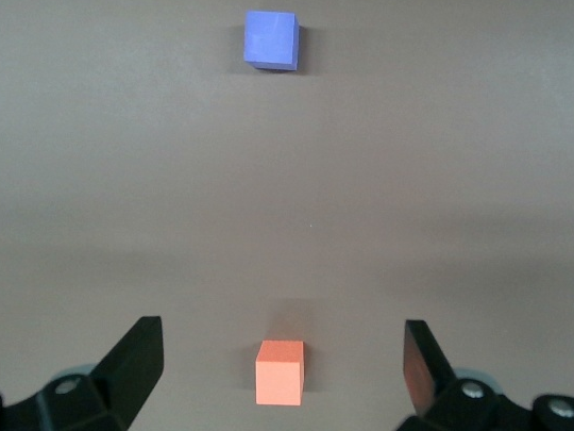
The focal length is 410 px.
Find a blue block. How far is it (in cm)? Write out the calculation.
Position in the image: (272, 32)
Edge pixels: (270, 68), (272, 12)
Size in pixels = √((272 - 270)² + (68 - 12)²) = 56 px
Physical size ≈ 6.6 cm
Distance = focal length × physical size / size in pixels = 410 × 6.6 / 56 = 48.3 cm
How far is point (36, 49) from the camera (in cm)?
57.0
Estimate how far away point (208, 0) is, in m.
0.552
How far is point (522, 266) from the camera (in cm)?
57.8
